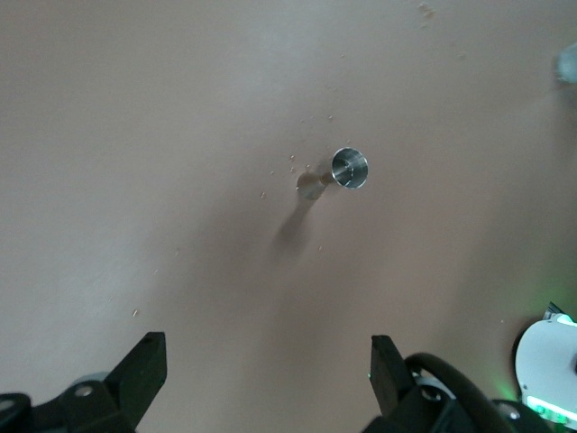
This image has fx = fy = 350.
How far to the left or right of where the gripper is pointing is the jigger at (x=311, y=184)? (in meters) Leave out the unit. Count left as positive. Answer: -0.04
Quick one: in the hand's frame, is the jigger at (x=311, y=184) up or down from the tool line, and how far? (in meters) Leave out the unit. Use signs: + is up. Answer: 0.08
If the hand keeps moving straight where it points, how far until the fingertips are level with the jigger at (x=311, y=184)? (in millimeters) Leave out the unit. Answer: 352
